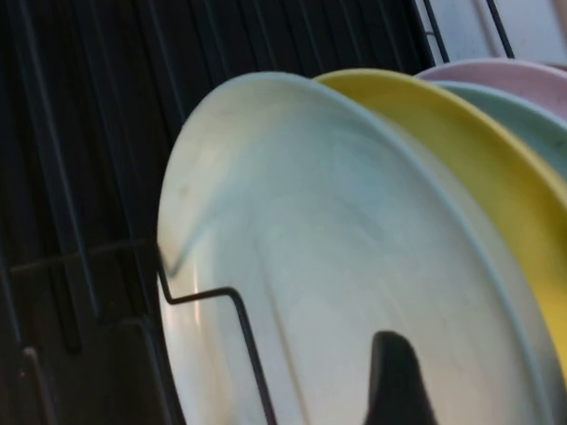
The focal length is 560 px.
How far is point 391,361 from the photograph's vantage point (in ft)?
0.32

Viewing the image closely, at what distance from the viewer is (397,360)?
0.325ft

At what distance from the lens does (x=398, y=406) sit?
85 mm

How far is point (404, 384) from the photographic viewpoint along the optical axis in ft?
0.30

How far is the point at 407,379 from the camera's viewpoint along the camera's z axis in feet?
0.30

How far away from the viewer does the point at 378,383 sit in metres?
0.09

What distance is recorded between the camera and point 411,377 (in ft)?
0.31
